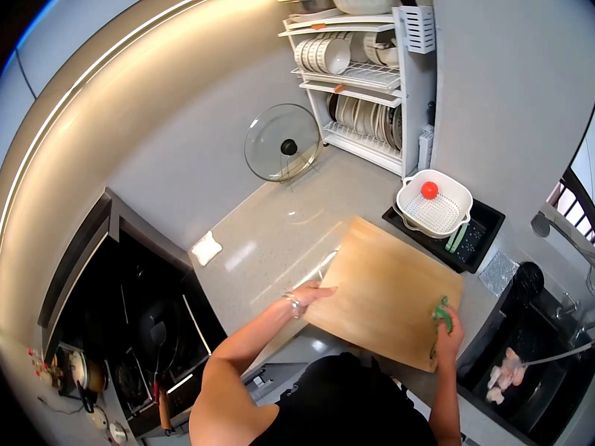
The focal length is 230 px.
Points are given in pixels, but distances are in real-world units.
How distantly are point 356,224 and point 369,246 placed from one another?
6.8 cm

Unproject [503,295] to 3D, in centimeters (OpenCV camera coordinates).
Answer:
(61.9, 22.4, 45.8)

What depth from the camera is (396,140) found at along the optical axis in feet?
2.306

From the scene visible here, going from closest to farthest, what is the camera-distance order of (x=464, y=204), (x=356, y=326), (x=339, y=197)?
(x=356, y=326)
(x=464, y=204)
(x=339, y=197)

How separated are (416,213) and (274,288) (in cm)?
53.2

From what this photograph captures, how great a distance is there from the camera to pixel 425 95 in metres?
0.551

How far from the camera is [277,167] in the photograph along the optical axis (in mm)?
1038

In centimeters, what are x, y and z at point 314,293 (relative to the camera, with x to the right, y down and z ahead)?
(3.6, 15.5, 48.4)

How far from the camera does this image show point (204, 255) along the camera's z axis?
0.880 m

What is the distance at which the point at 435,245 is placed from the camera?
24.44 inches

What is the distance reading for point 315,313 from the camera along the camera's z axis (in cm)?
47.4

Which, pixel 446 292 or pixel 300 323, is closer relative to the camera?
pixel 446 292

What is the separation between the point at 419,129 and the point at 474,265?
1.550ft

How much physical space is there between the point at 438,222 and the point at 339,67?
0.605m

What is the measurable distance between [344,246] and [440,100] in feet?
1.572

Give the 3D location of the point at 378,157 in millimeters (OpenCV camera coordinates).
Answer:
(319, -261, 849)

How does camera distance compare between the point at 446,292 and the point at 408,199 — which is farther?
the point at 408,199

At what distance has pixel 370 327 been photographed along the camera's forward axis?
0.465 meters

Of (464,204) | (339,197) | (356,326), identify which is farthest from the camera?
(339,197)

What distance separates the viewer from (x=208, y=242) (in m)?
0.920

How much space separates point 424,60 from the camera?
1.444 ft

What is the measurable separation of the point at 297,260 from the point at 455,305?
1.726 ft
